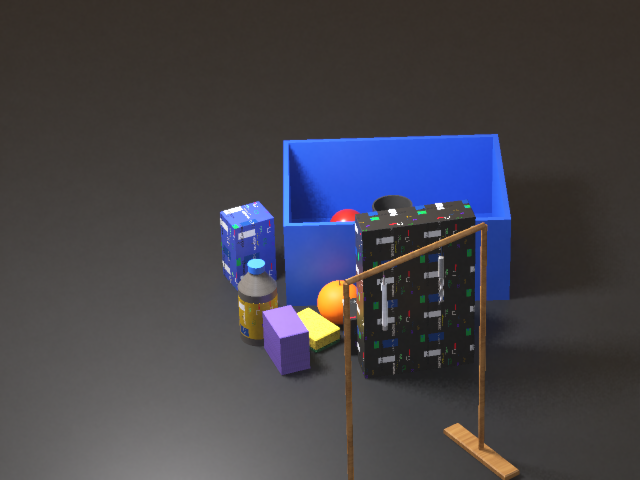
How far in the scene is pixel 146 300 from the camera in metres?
4.24

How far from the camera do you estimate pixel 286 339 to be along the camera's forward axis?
13.112ft

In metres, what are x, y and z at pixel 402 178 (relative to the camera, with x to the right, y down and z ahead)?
(0.155, -0.116, 4.409)

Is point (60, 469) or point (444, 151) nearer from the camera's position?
point (60, 469)

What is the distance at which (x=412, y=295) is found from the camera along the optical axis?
12.949 ft

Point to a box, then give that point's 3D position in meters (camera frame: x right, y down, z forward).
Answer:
(247, 240), at (-0.130, 0.001, 4.208)

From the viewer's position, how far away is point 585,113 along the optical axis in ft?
15.65

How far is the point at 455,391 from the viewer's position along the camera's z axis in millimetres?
3982

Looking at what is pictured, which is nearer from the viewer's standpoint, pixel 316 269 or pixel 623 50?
pixel 316 269

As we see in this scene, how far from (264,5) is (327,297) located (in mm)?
1267

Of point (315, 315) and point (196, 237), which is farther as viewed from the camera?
point (196, 237)

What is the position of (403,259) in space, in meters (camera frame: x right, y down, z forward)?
(0.125, 0.029, 3.516)

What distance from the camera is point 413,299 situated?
395.2 centimetres

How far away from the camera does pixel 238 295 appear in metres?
4.08

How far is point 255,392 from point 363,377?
7.41 inches

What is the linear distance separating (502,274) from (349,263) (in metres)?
0.27

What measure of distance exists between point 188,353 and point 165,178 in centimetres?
59.9

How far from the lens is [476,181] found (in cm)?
441.5
